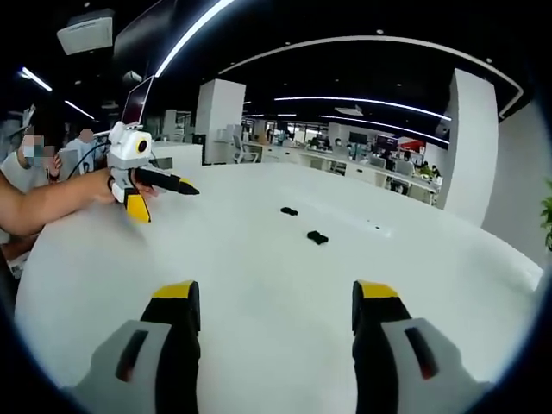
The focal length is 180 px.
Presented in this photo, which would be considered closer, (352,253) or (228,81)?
(352,253)

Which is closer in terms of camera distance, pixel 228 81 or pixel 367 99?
pixel 367 99

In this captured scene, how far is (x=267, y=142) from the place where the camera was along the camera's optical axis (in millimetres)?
3665

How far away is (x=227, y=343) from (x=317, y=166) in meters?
3.181

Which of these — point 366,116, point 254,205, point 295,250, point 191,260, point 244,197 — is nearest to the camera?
point 191,260

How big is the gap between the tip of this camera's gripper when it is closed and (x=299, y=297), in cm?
4.5

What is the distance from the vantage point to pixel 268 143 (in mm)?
3648

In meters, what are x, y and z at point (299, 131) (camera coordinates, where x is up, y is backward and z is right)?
(2.160, -4.955, 0.710)

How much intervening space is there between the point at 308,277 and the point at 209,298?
0.106 m

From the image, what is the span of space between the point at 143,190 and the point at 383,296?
0.392m

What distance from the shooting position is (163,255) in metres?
0.181

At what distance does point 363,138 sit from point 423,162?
7.246 ft

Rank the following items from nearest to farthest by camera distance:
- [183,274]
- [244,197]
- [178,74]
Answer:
[183,274]
[244,197]
[178,74]

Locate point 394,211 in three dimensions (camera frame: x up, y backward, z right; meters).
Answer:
(-0.018, -0.441, 0.342)

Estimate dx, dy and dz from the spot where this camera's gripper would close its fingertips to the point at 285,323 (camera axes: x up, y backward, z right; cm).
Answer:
(-4.2, 0.1, -0.3)

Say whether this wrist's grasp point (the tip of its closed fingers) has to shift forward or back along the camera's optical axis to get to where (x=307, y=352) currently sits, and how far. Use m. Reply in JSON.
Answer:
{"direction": "back", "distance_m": 0.027}

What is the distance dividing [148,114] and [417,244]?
6.533m

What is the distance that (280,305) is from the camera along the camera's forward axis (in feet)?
0.475

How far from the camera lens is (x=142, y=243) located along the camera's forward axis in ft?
0.626

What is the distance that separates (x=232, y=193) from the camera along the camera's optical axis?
1.385 feet

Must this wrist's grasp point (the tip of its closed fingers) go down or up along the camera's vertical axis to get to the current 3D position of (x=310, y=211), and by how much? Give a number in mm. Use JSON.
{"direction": "up", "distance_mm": 43}

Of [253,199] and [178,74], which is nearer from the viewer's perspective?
[253,199]

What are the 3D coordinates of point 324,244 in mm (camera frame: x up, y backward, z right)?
(-57, -253, 72)

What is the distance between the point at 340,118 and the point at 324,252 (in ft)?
17.760

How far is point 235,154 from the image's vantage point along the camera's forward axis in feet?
11.723

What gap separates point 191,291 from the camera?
3.48 inches

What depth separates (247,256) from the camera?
0.209m
